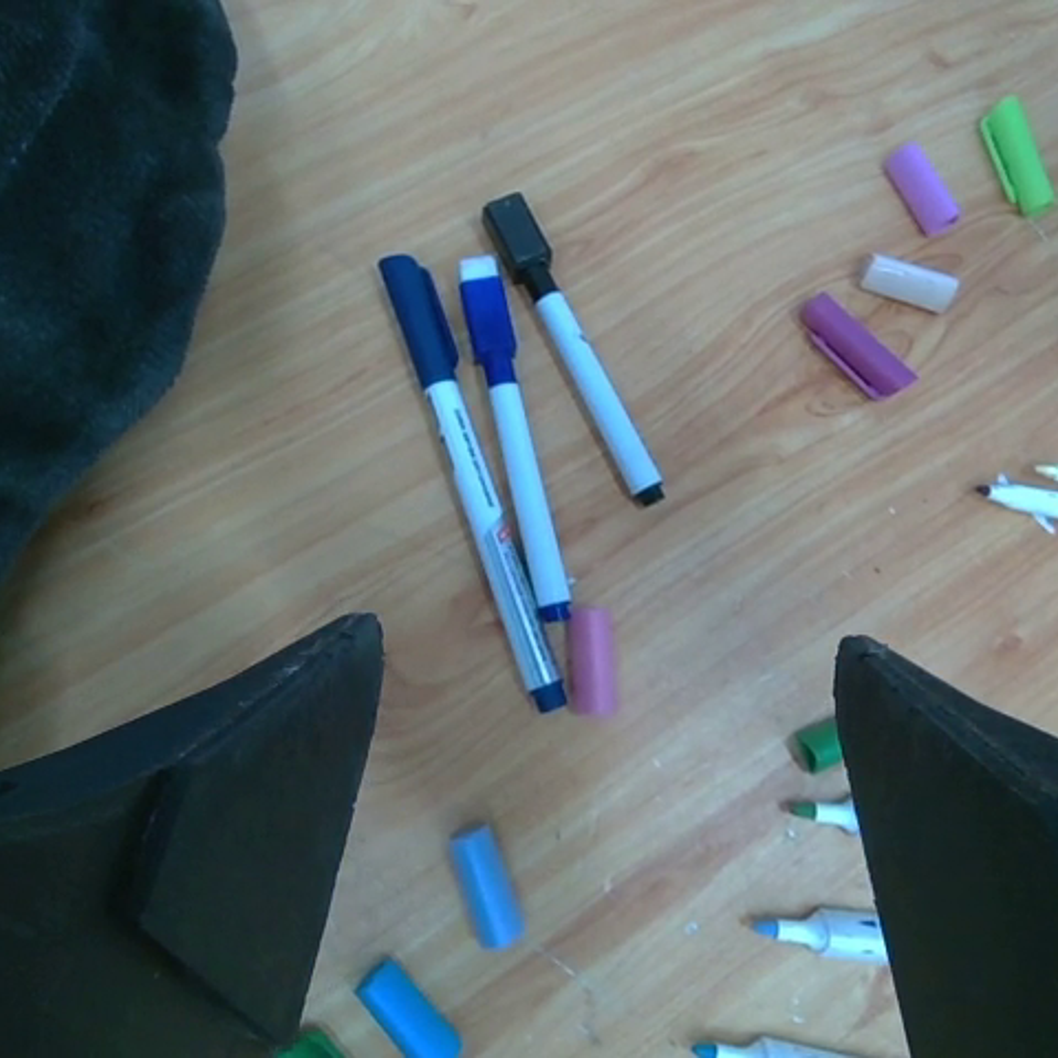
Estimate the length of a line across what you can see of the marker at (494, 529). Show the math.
Actual span ≈ 14.0 cm
Edges: (400, 257), (556, 709)
Span in pixels = √((556 − 400)² + (709 − 257)²) = 478 px
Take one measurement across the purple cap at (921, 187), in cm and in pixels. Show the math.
Actual span ≈ 3.3 cm
Edges: (897, 149), (947, 229)
Span in pixels = √((947 − 897)² + (229 − 149)²) = 94 px
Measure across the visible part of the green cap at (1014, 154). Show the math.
Actual span ≈ 4.1 cm
Edges: (997, 104), (1035, 212)
Span in pixels = √((1035 − 997)² + (212 − 104)²) = 114 px
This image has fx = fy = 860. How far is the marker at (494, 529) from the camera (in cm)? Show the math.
Distance = focal length × actual span / span in pixels = 860 × 14.0 / 478 = 25.2 cm
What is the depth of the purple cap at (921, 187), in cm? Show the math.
Distance = focal length × actual span / span in pixels = 860 × 3.3 / 94 = 30.2 cm
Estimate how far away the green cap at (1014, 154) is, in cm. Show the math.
Distance = focal length × actual span / span in pixels = 860 × 4.1 / 114 = 30.9 cm
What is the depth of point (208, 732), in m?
0.092
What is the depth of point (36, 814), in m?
0.063
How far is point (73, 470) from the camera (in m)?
0.185
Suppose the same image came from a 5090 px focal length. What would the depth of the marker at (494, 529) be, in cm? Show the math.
Distance = focal length × actual span / span in pixels = 5090 × 14.0 / 478 = 149.1 cm
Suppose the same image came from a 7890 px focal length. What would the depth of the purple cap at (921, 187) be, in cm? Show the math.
Distance = focal length × actual span / span in pixels = 7890 × 3.3 / 94 = 277.0 cm
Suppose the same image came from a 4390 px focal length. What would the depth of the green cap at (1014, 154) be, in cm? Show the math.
Distance = focal length × actual span / span in pixels = 4390 × 4.1 / 114 = 157.9 cm
